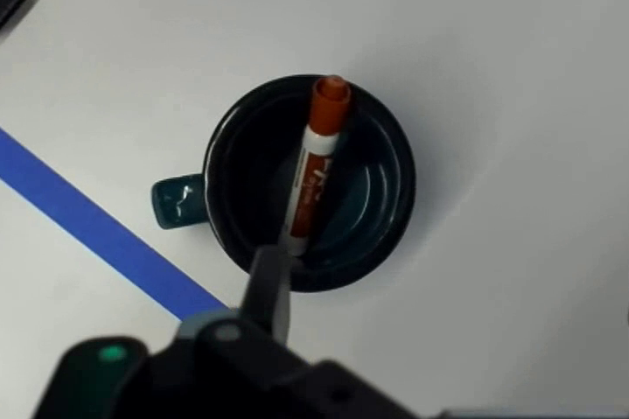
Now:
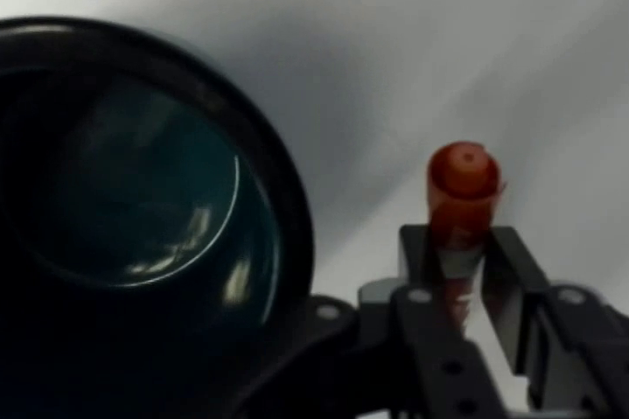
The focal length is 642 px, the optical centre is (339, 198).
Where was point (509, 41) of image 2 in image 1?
[523, 92]
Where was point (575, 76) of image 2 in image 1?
[569, 108]
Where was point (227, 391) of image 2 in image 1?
on the gripper
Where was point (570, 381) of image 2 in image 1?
on the gripper
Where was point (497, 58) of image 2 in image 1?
[517, 103]
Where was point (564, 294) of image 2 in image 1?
on the gripper
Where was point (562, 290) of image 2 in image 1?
on the gripper
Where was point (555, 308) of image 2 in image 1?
on the gripper
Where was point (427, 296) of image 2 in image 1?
on the gripper
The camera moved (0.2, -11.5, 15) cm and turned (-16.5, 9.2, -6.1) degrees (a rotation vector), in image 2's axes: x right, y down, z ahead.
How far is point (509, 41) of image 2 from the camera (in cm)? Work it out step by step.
Match in image 1: (523, 92)
Lens distortion: small
Without the rotation = (523, 92) rotated by (16.5, -9.2, 6.1) degrees = (447, -89)
Parallax in y = -89 - 41 = -130 px
Pixels from centre = -89 - 198 = -287 px
Depth = (focal length * move down - pixels from centre * move ahead) / parallax = (642 * (-11.5) - (-287) * 15) / (-130) = (-7383 - (-4305)) / (-130) = -3078 / (-130) = 23.7 cm
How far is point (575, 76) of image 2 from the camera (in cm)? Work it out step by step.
Match in image 1: (569, 108)
Lens distortion: small
Without the rotation = (569, 108) rotated by (16.5, -9.2, 6.1) degrees = (490, -64)
Parallax in y = -64 - 76 = -140 px
Pixels from centre = -64 - 198 = -262 px
Depth = (focal length * move down - pixels from centre * move ahead) / parallax = (642 * (-11.5) - (-262) * 15) / (-140) = (-7383 - (-3930)) / (-140) = -3453 / (-140) = 24.7 cm
